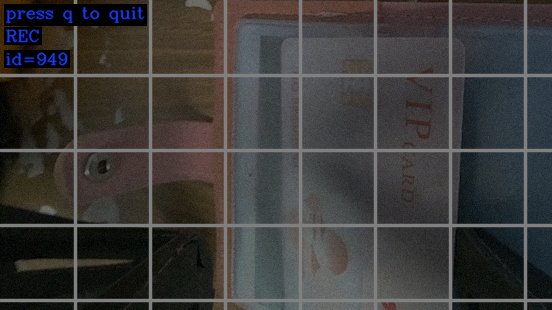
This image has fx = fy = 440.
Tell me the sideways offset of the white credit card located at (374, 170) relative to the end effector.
0.4 in right.

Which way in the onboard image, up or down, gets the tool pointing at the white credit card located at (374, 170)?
Up.

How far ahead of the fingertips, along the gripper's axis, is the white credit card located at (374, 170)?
0.5 in.

